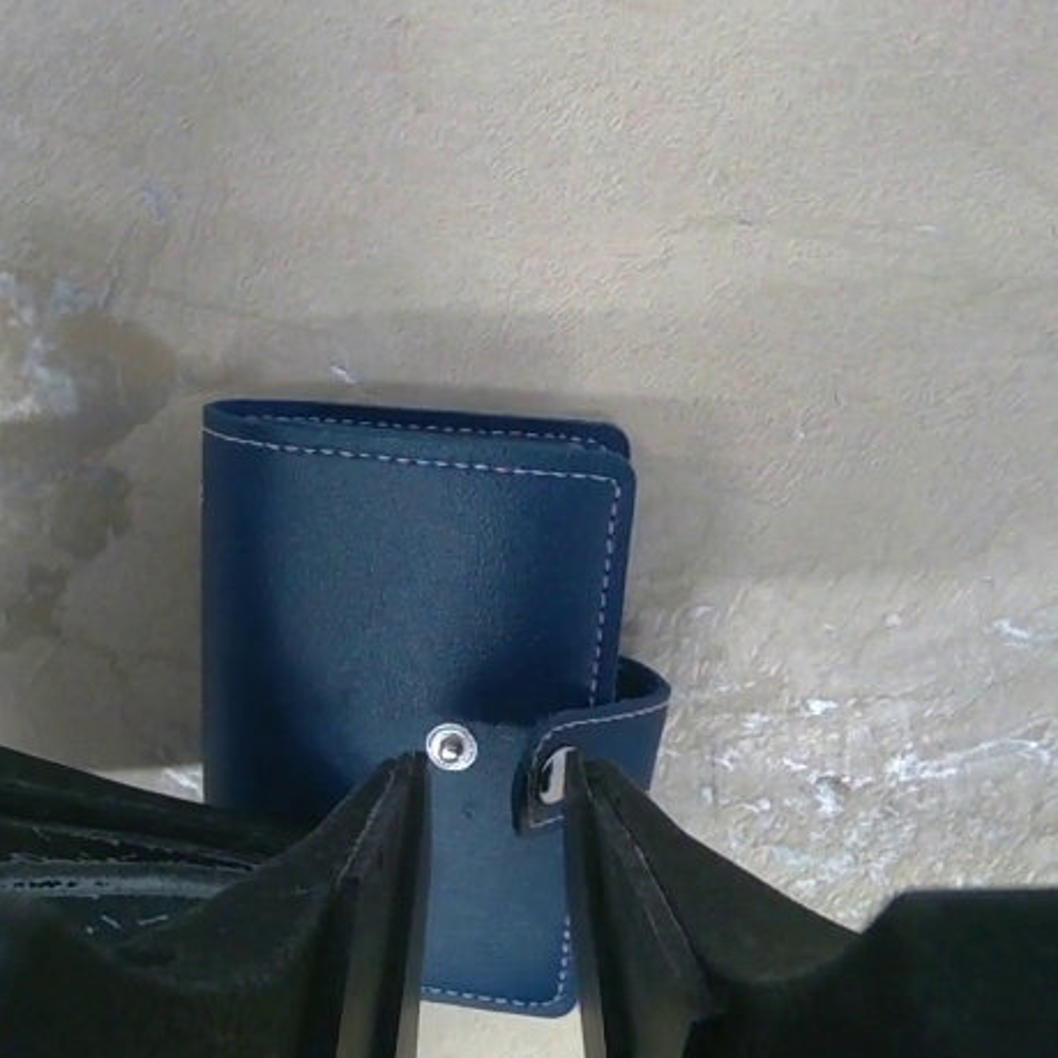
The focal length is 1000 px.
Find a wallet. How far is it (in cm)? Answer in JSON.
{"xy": [416, 531], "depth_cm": 16.1}
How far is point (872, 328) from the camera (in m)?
0.17
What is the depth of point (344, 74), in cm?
16.8
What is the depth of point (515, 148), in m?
0.17
